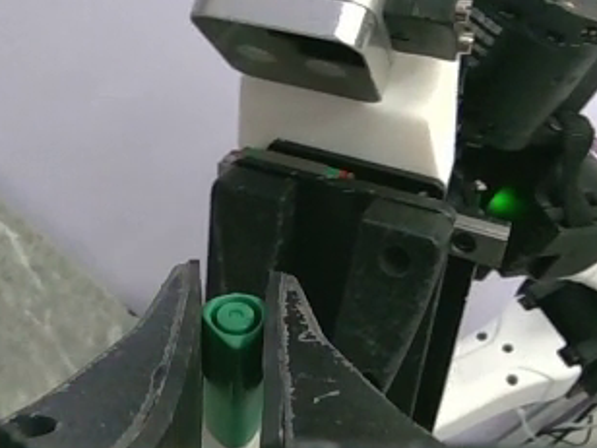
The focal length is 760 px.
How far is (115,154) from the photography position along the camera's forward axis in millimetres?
757

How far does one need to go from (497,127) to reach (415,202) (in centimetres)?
7.7

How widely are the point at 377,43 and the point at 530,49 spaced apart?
8.5cm

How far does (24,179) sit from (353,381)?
743mm

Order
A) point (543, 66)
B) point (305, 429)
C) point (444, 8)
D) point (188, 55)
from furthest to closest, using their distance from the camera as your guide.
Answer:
1. point (188, 55)
2. point (543, 66)
3. point (444, 8)
4. point (305, 429)

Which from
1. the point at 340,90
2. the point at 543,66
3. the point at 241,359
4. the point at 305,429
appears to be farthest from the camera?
the point at 543,66

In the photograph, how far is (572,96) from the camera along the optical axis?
274 millimetres

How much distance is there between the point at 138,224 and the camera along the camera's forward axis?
782 mm

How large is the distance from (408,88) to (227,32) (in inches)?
1.85

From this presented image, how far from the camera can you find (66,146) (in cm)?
75.8

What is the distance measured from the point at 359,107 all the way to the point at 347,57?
2.9 cm

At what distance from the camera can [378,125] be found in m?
0.193

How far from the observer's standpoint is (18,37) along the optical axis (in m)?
0.724

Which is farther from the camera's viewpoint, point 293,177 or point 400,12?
point 293,177

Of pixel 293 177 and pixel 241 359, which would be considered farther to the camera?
pixel 293 177

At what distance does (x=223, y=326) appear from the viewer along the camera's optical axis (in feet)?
0.451

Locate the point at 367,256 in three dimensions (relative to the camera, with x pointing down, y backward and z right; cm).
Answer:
(0.8, -18.3, 1.6)

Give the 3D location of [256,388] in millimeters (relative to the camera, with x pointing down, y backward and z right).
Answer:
(31, -144, -8)

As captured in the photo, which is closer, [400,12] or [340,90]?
[400,12]

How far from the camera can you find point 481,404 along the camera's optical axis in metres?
0.500

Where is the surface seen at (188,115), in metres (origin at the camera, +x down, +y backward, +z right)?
(-0.106, -0.737, -0.107)

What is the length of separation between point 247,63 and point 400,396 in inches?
3.82

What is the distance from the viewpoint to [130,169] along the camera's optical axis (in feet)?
2.500
